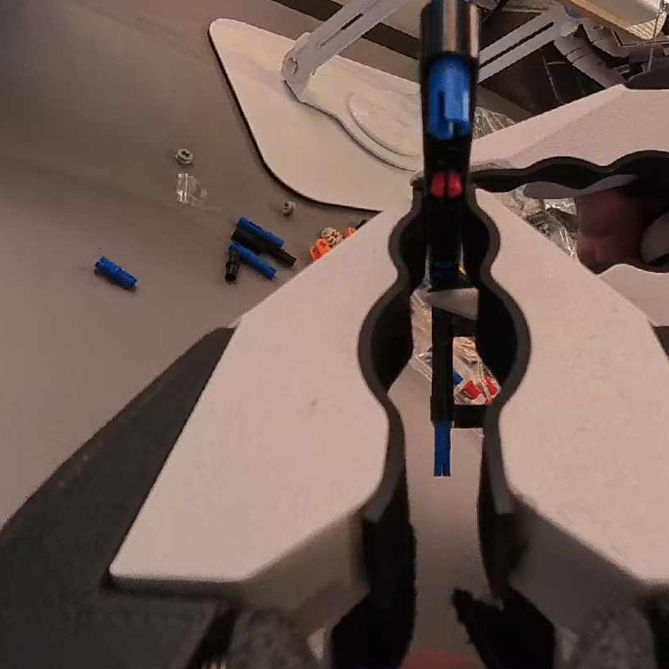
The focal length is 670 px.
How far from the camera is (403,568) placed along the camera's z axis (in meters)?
0.261

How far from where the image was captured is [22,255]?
267 millimetres

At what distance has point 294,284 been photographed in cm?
10.6

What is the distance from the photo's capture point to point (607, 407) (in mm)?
78

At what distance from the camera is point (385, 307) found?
3.91 inches

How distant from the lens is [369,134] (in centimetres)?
43.7

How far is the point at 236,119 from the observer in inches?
15.29

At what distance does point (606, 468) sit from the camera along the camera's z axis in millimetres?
72
